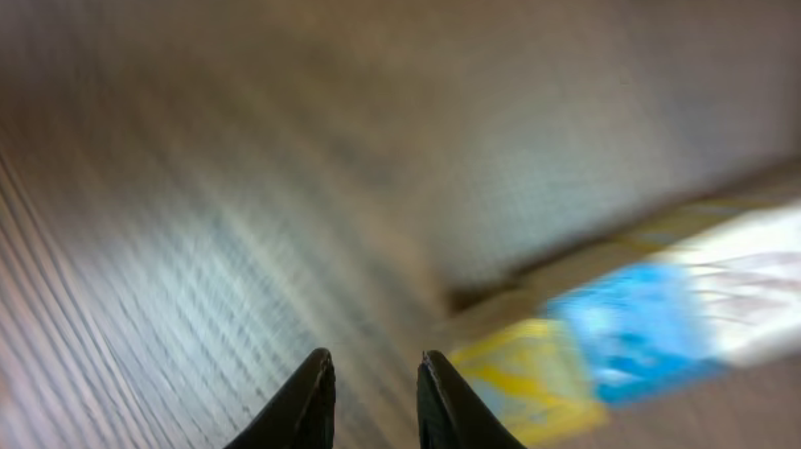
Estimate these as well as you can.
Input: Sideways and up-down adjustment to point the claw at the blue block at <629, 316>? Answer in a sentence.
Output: The alignment correction needed for the blue block at <629, 316> in the tool frame is 6.3 centimeters right and 0.5 centimeters up.
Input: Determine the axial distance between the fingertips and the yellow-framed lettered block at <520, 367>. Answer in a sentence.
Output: Ignoring sideways offset, the yellow-framed lettered block at <520, 367> is ahead of the fingertips along the approach axis by 1.2 centimeters.
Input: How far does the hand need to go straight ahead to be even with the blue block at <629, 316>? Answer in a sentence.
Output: In the pointing direction, the distance still to close between the jaws and the blue block at <629, 316> is 1.4 centimeters.
